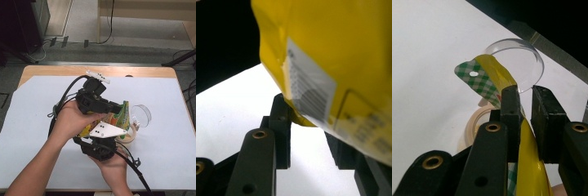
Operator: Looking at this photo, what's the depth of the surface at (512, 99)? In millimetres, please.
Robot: 94
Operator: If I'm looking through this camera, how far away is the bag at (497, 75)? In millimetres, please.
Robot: 154
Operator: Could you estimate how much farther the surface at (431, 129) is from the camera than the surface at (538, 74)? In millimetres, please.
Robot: 83
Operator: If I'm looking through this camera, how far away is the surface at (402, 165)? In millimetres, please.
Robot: 261
